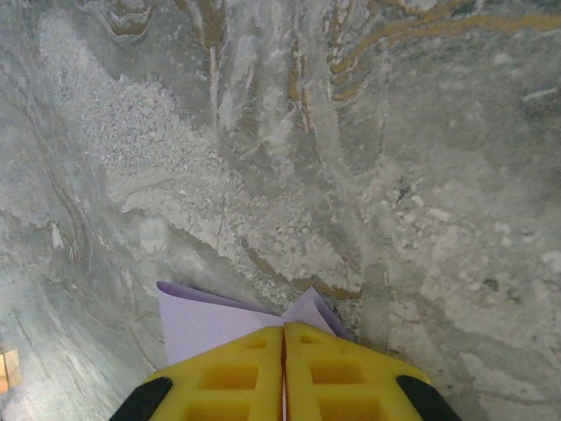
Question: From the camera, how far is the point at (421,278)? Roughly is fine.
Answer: 69 mm.

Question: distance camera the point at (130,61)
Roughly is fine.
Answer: 132 mm.

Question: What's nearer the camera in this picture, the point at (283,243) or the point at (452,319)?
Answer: The point at (452,319).

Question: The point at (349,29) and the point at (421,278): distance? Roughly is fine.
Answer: 54 mm.

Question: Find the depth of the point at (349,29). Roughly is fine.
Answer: 71 mm.

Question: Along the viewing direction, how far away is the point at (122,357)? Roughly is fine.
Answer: 183 mm.

